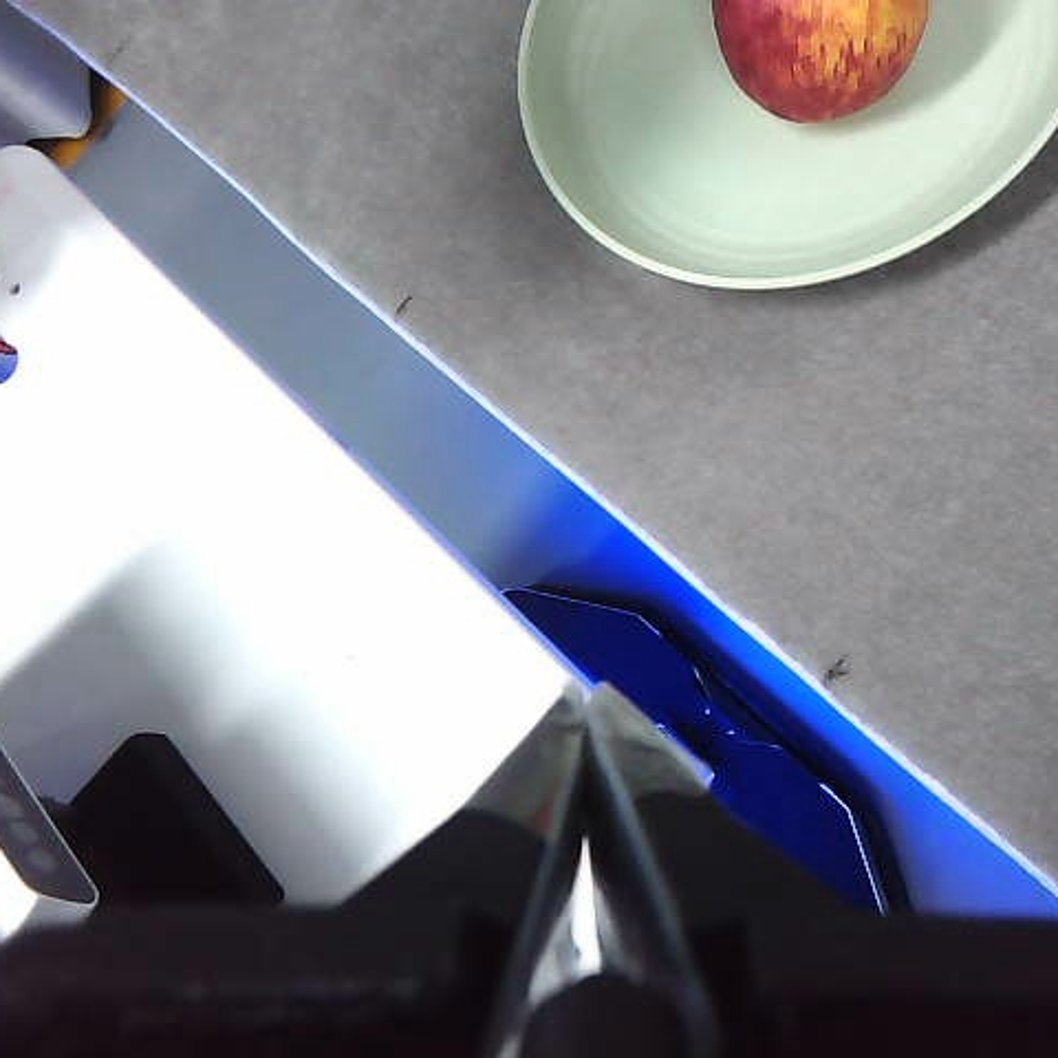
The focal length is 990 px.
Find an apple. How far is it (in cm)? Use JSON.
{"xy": [818, 49], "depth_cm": 31.3}
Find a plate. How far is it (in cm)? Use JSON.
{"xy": [704, 177], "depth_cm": 36.9}
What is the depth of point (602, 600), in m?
1.137
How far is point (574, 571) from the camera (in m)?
1.161
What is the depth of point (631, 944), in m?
0.096
